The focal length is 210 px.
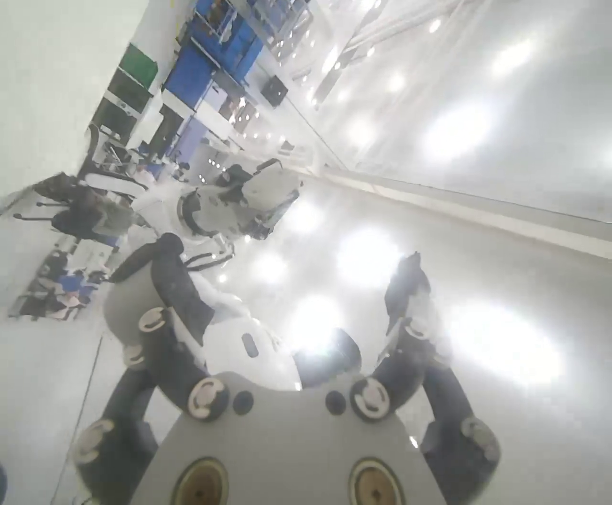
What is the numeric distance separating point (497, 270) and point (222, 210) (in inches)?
176.84

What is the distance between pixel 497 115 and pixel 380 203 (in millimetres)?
2305

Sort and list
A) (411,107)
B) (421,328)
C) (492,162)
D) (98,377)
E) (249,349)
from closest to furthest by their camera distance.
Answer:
(421,328) → (98,377) → (249,349) → (492,162) → (411,107)

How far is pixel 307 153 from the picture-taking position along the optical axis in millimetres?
5841

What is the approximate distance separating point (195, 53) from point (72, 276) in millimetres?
4799

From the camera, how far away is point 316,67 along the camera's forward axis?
17.603ft

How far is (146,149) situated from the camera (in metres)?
2.46

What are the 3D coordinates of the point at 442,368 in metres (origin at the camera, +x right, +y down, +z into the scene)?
(0.052, 0.042, 0.075)

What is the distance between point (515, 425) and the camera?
2.82 metres

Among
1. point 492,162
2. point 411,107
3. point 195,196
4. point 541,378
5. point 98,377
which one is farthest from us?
point 411,107

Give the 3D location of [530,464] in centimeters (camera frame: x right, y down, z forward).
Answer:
(293.9, 265.4, 264.8)

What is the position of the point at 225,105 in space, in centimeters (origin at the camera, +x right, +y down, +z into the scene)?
(-171.8, -364.8, 536.5)

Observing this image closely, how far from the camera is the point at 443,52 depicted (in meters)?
4.65

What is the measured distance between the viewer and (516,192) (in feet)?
10.37

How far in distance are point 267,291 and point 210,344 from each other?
5513 millimetres

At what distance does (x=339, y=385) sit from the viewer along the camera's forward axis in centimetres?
6.2

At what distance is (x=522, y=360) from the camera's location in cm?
293.4

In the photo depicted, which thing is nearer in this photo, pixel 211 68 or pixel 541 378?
pixel 541 378

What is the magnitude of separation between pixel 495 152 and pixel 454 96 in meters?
1.66

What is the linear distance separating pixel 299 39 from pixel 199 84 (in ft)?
8.29

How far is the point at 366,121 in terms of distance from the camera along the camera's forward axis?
539.3 cm

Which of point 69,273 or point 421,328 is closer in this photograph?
point 421,328

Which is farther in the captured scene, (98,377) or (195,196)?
(98,377)
